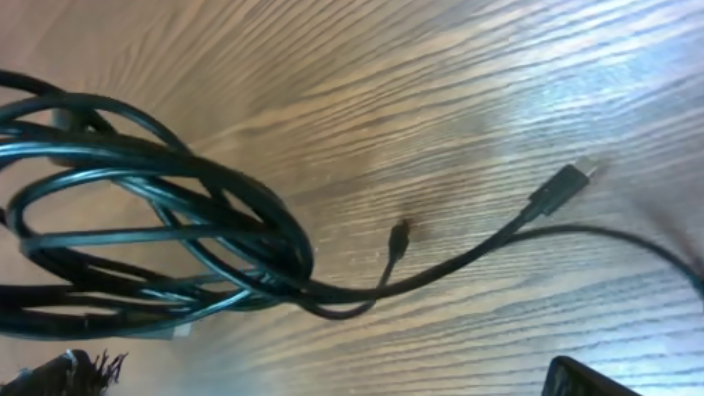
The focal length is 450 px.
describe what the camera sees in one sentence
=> A tangled bundle of black cables lies on a wood-grain surface, with two connector ends sticking out and dark gripper parts at the bottom edge.
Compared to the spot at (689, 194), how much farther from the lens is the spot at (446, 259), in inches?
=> 2.9 inches behind.
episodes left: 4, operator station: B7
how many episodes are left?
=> There are 4 episodes left.
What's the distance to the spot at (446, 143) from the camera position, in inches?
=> It's about 11.7 inches away.
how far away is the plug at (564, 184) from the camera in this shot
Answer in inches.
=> Its depth is about 10.4 inches.
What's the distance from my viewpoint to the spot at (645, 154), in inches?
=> The camera is 9.5 inches from the spot at (645, 154).
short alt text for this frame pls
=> Tangled black cables on wood-grain surface
